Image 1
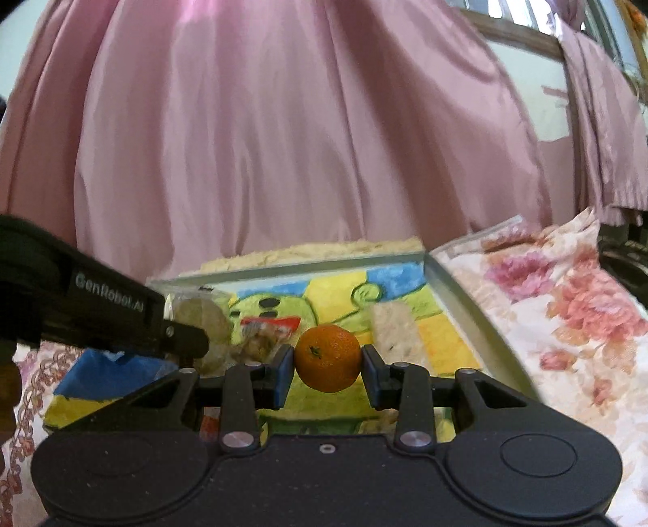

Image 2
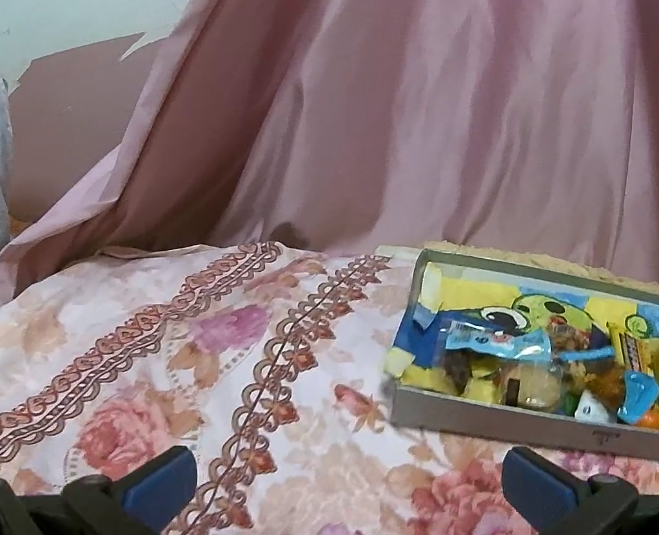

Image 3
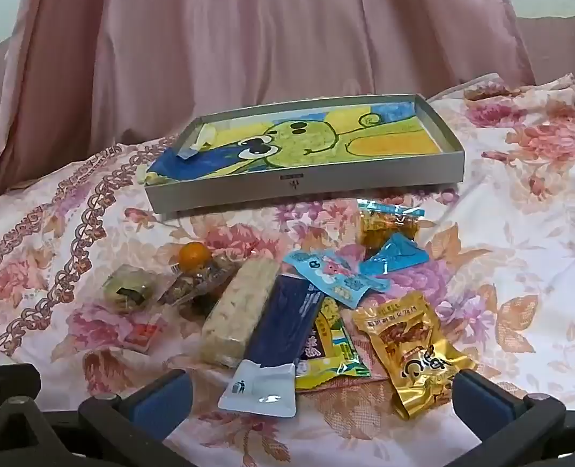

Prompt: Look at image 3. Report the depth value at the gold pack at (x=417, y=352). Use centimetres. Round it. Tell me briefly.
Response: The depth is 25 cm.

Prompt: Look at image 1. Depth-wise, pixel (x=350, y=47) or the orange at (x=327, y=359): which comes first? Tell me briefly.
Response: The nearer one is the orange at (x=327, y=359).

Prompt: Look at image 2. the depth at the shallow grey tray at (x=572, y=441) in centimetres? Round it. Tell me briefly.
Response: It's 31 cm away.

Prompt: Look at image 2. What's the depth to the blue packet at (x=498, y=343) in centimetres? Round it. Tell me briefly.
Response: About 39 cm from the camera.

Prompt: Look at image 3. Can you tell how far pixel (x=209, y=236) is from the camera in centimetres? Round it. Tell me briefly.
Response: I'd estimate 44 cm.

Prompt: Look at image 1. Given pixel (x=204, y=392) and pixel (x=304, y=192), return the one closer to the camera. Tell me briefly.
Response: Pixel (x=204, y=392) is nearer.

